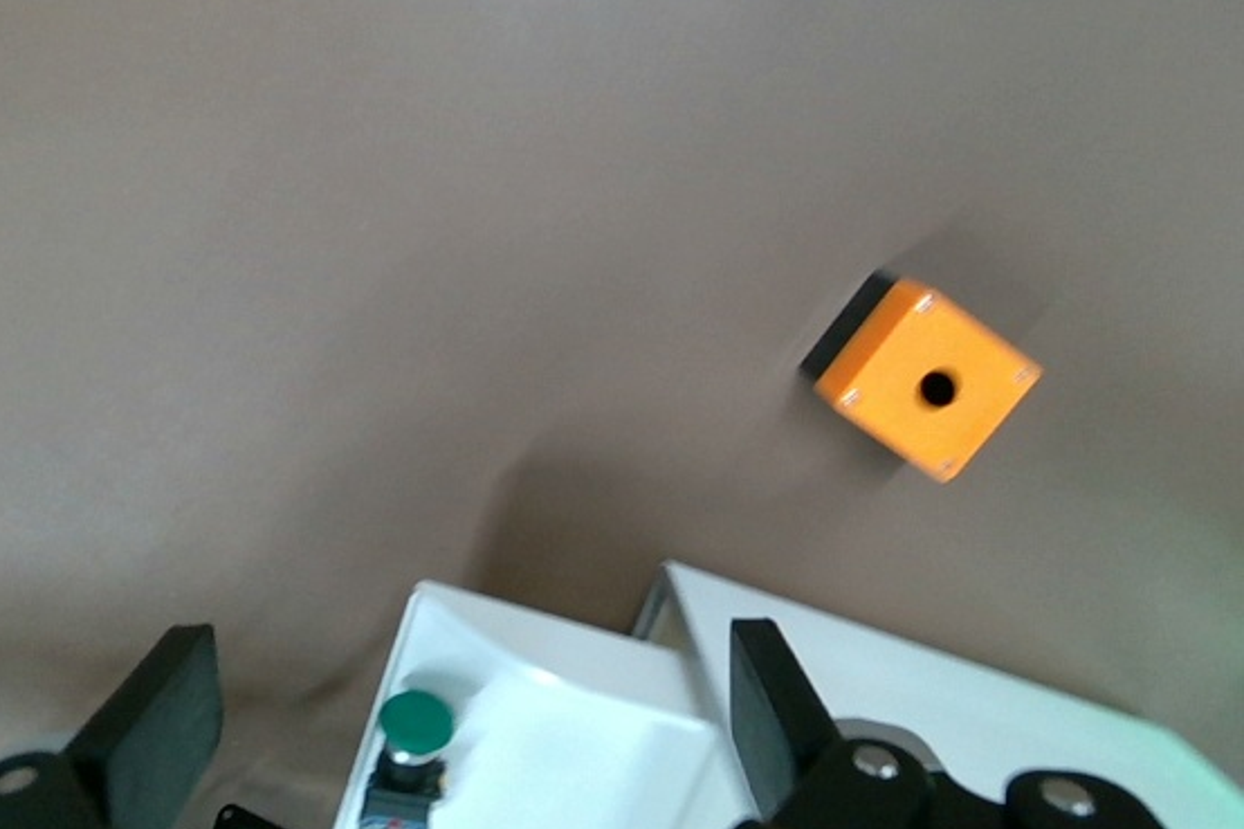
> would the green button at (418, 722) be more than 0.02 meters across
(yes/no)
Yes.
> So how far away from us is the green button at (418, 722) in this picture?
0.431 meters.
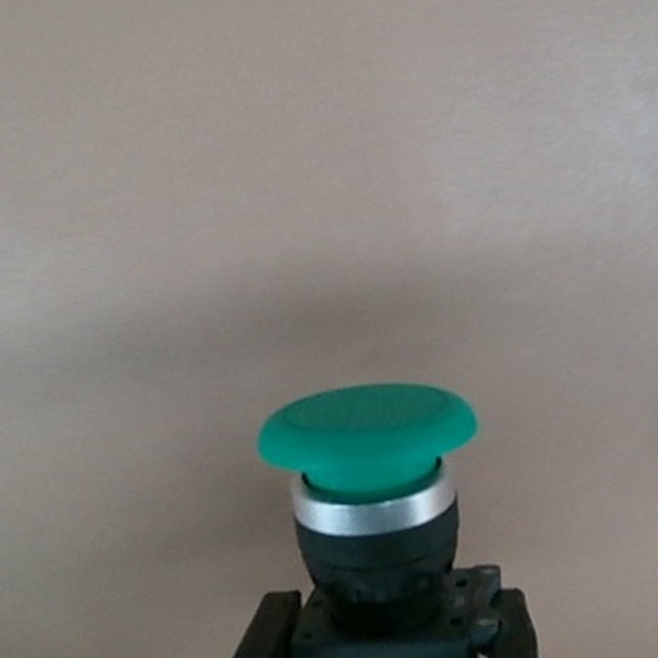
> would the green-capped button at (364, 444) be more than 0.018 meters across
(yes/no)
Yes.
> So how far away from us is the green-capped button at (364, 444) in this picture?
0.130 meters.
